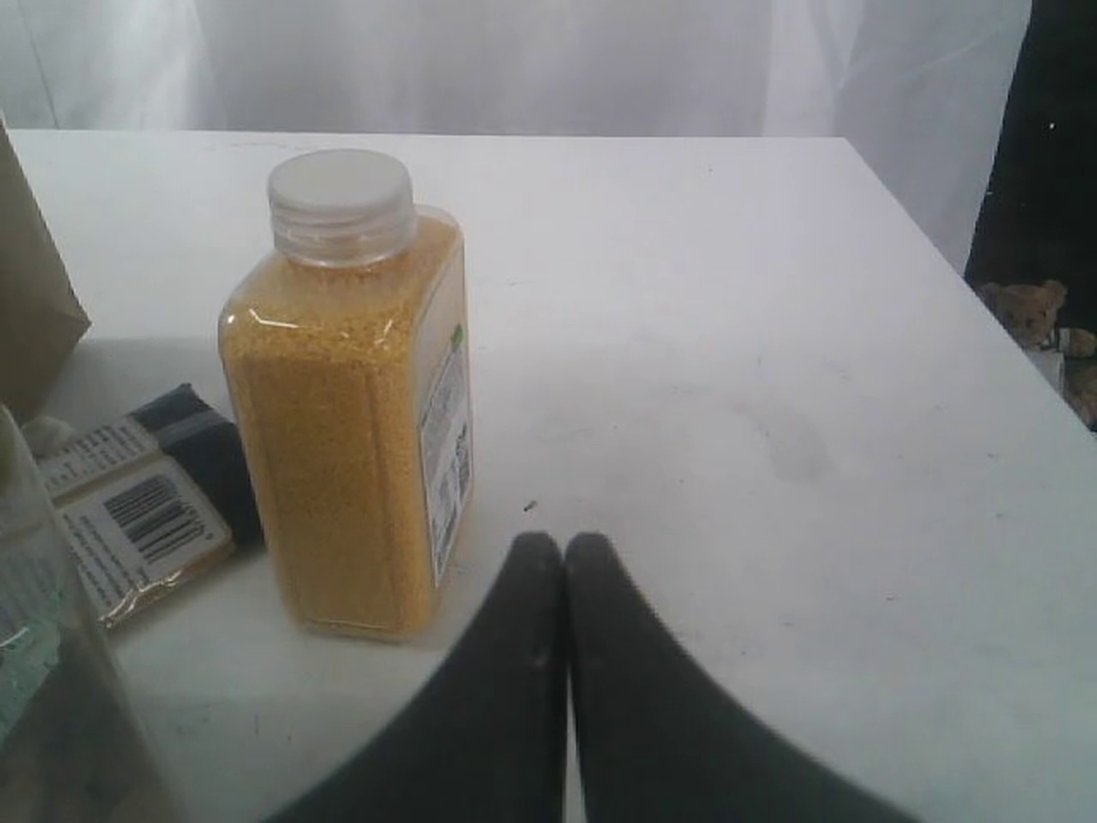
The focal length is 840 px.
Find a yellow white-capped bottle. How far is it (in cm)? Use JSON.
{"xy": [345, 431], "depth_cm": 24.5}
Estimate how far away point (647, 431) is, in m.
0.401
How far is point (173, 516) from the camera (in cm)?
32.5
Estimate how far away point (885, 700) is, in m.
0.291
